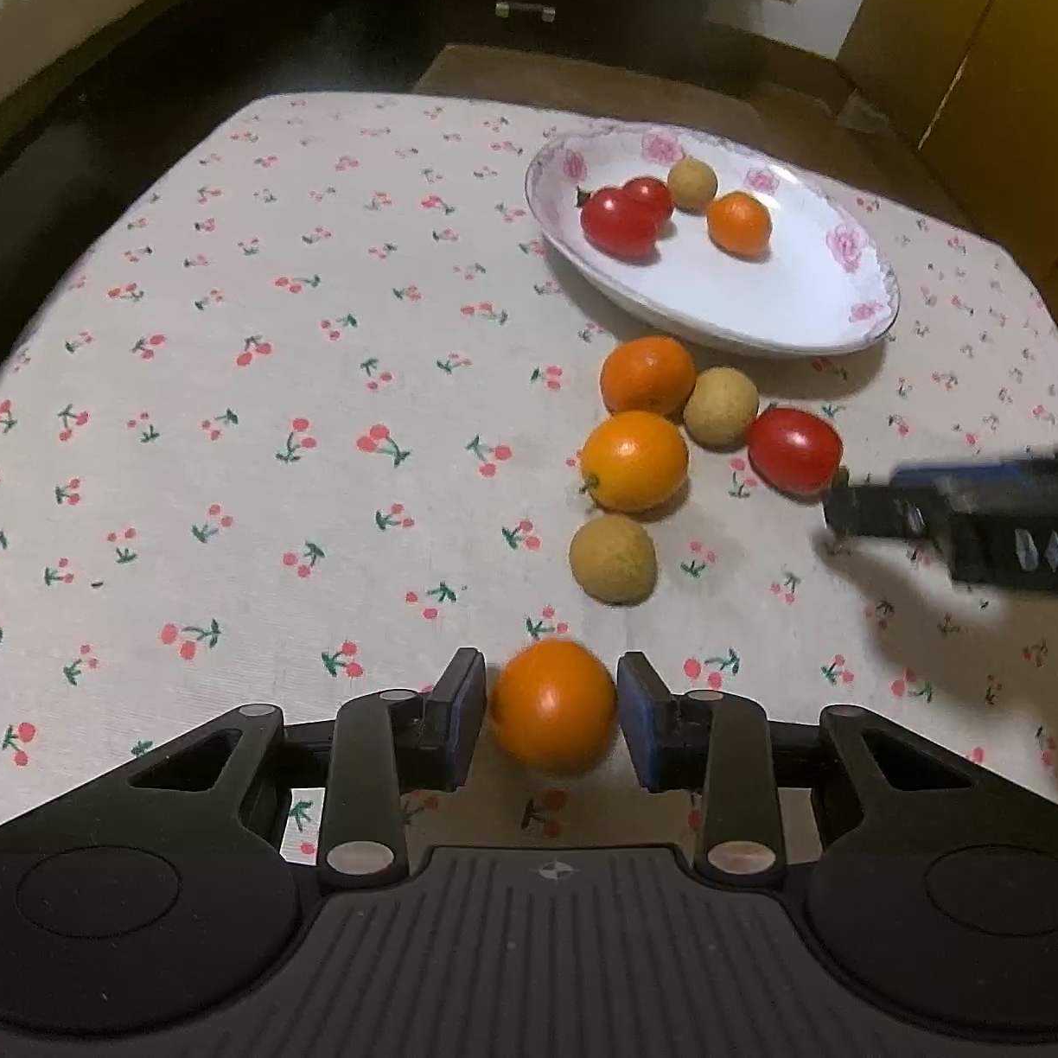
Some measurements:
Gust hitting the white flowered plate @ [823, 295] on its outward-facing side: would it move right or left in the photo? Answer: Left.
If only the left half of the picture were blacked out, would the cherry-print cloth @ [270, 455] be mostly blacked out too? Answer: Yes.
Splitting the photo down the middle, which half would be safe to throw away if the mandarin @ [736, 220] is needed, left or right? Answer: Left.
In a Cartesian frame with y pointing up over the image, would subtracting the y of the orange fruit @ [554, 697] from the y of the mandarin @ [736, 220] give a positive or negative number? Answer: Positive.
